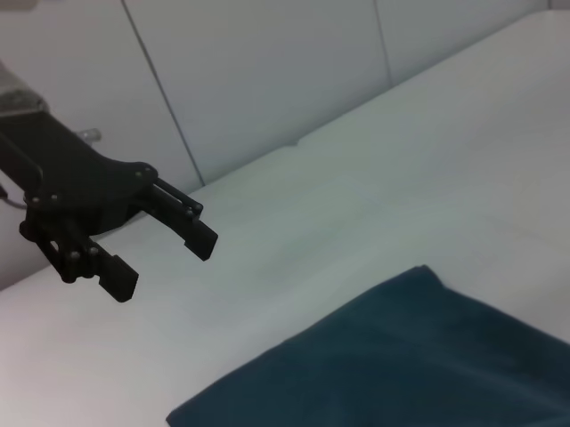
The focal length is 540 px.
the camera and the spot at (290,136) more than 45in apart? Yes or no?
no
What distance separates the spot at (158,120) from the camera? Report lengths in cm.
It's roughly 79.6cm from the lens.
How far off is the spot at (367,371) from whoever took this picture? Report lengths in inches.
Roughly 16.3in from the viewpoint.
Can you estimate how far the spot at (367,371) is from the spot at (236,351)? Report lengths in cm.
It's about 12.5cm.
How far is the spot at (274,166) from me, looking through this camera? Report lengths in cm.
That's 81.2cm.
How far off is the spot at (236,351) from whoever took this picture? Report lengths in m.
I'd estimate 0.479m.
